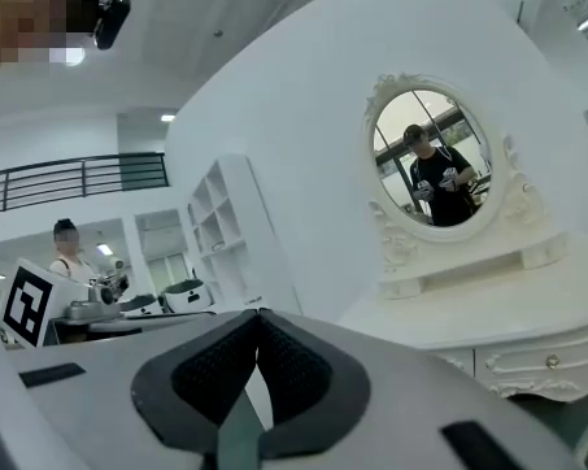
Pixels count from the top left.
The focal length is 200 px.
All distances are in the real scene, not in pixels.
As the crow flies, the point at column 270, row 233 to the point at column 134, row 197 is 276 cm.
The point at column 310, row 134 is at a depth of 100 cm.
The range from the camera to the point at column 134, row 197 is 253 cm.
Along the camera's viewing axis, the point at column 214, row 203 is 143 cm out.
When the point at column 196, row 51 and the point at column 113, row 186 are compared by camera distance, the farther is the point at column 196, row 51.
Looking through the camera, the point at column 301, row 235 is about 124 cm away.
